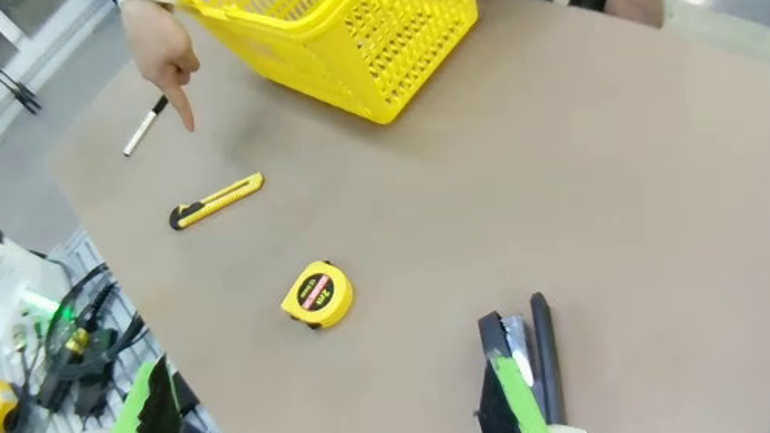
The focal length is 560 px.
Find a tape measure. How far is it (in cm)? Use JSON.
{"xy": [319, 298], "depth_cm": 51.6}
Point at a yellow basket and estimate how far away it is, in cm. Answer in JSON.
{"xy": [332, 33], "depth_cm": 48.9}
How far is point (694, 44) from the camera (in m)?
0.469
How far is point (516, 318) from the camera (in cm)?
41.0
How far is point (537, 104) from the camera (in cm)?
53.6
